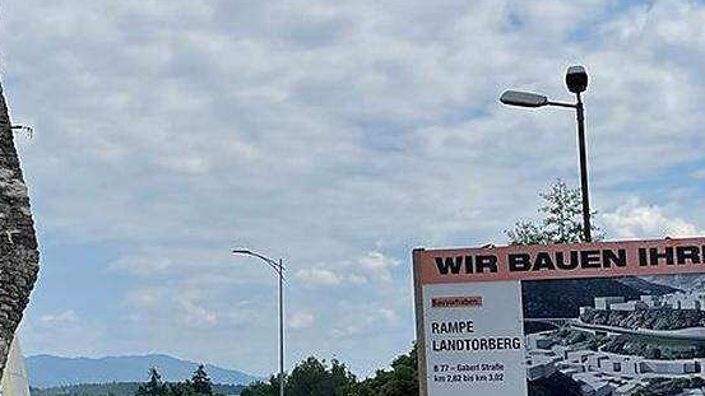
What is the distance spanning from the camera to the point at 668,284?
1474 cm

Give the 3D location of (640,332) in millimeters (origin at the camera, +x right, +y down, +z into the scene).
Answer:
(3547, 1666, 14726)

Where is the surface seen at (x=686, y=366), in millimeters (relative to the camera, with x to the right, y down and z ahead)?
(4055, 2046, 14533)

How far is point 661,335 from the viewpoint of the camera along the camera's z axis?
14677 millimetres

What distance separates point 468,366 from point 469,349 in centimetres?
21

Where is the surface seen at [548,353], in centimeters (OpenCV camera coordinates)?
(244, 194, 1486)

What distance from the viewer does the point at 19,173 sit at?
25264 millimetres

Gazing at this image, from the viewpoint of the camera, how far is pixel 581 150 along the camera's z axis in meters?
20.2

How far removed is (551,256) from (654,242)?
1271mm

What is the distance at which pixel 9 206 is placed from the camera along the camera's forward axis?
24709mm

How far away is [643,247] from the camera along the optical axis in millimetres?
14877

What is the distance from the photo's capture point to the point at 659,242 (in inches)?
584

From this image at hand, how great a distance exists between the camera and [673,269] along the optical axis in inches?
581

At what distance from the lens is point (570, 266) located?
1498 cm
